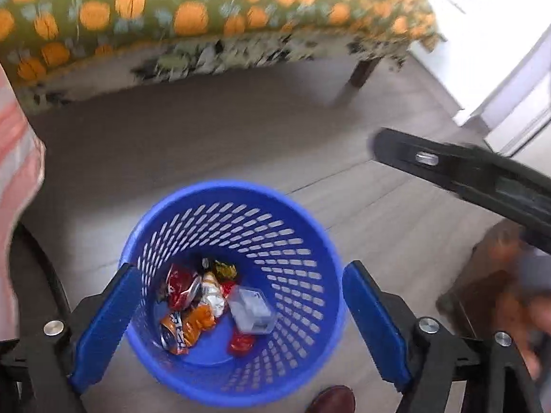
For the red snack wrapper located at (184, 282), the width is 4.9 cm.
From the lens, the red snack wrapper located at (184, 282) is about 43.5 cm away.
